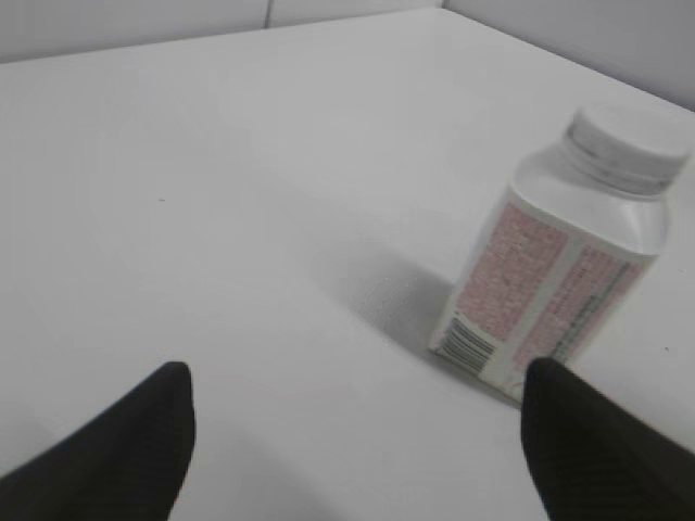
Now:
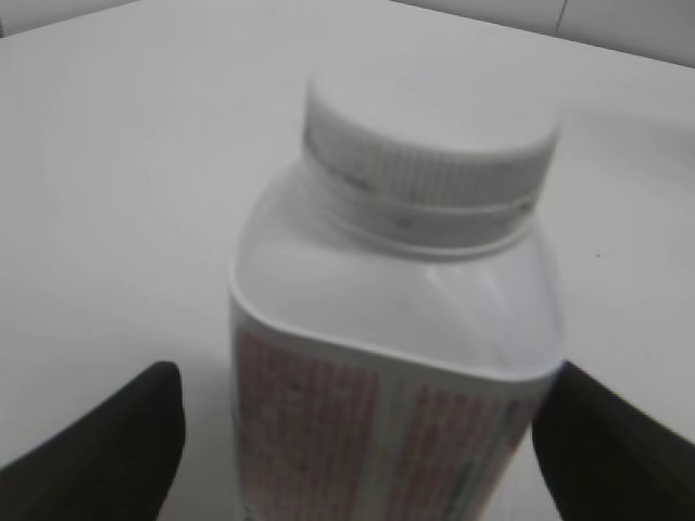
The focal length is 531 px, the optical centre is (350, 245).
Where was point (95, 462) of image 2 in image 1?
on the gripper
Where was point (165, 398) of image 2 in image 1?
on the gripper
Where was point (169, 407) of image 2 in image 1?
on the gripper
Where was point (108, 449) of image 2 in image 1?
on the gripper
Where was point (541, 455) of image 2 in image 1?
on the gripper
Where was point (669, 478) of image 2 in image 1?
on the gripper
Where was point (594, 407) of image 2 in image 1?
on the gripper
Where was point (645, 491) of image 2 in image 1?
on the gripper
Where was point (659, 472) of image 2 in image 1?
on the gripper
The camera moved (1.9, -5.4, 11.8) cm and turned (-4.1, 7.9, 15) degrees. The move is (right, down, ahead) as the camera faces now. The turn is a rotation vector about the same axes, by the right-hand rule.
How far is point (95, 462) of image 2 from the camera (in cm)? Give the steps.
Same point in image 1: it moves with the camera, so can't triangulate
Depth ~ 8.2 cm
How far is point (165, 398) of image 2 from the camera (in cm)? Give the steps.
Same point in image 1: it moves with the camera, so can't triangulate
Depth ~ 10.8 cm
